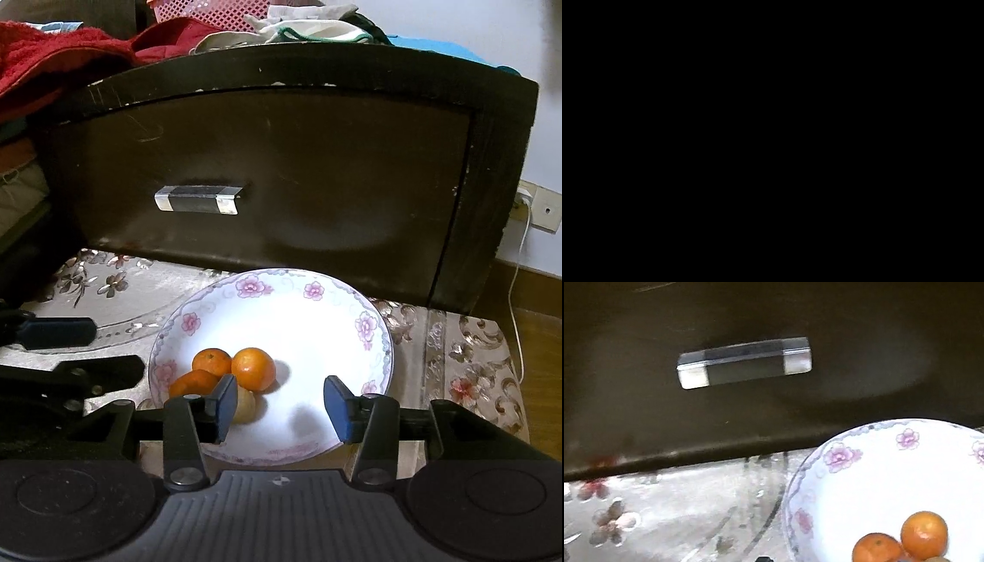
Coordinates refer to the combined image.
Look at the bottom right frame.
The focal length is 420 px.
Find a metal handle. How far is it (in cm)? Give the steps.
Position in the image: (743, 361)
Endpoints: (677, 372), (811, 353)
Size in pixels = √((811 - 677)² + (372 - 353)²) = 135 px
Actual size ≈ 8.9 cm
Depth = focal length · actual size / size in pixels = 420 · 8.9 / 135 = 27.7 cm
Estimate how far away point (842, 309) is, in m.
0.27
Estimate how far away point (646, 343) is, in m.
0.25
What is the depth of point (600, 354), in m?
0.25
